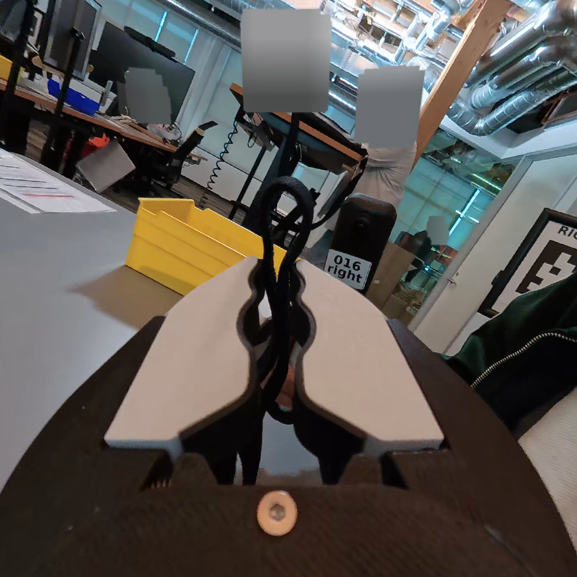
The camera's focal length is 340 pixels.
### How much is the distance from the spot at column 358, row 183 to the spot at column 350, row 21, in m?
3.33 m

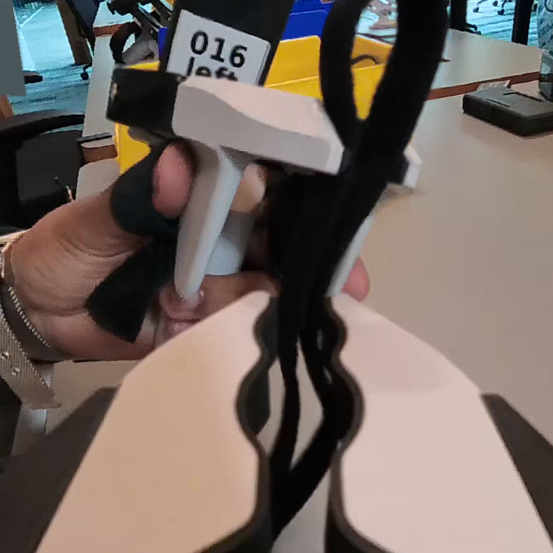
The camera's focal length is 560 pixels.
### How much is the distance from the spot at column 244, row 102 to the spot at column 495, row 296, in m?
0.28 m

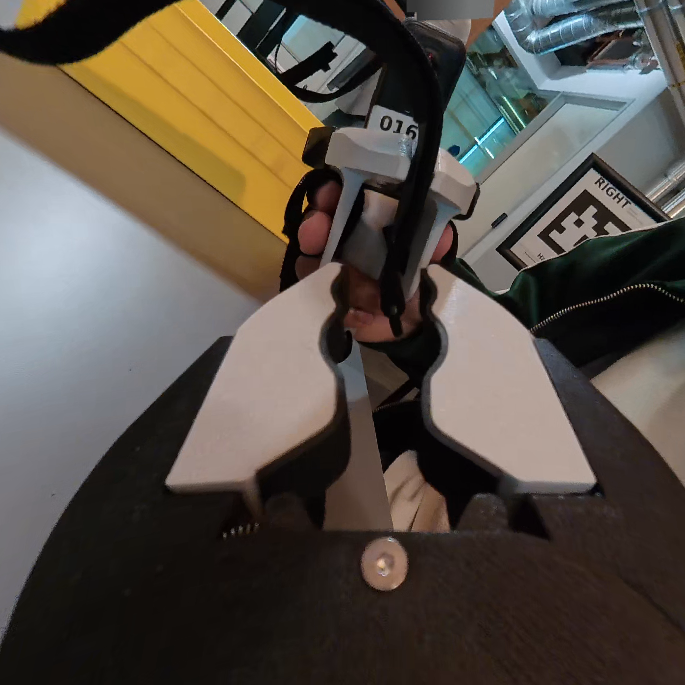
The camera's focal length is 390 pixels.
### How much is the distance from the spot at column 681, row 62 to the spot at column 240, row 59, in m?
2.95 m

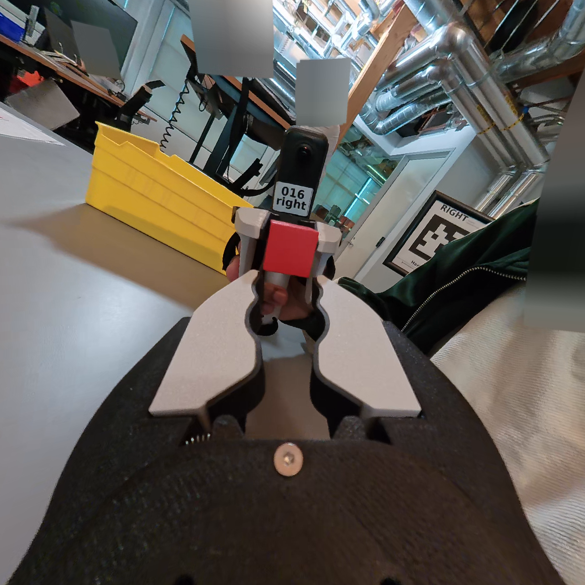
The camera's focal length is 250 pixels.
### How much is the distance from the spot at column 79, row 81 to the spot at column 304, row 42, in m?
2.93 m

